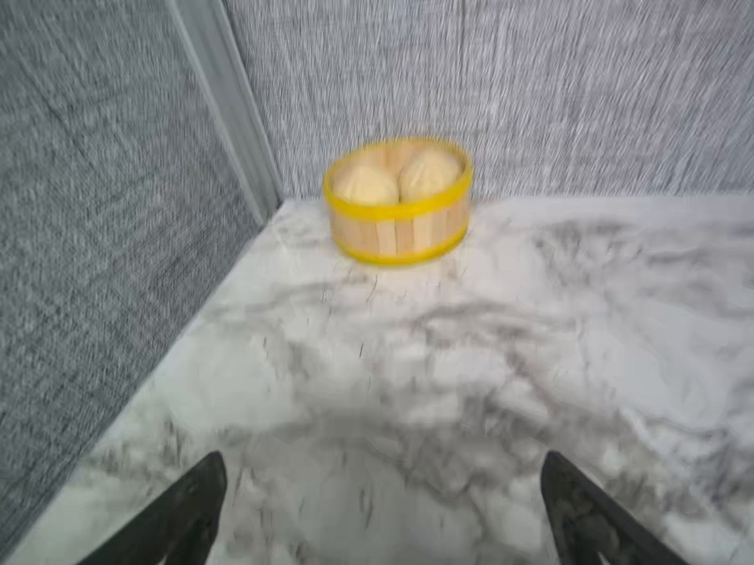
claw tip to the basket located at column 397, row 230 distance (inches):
9
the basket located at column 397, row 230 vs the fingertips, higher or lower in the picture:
higher
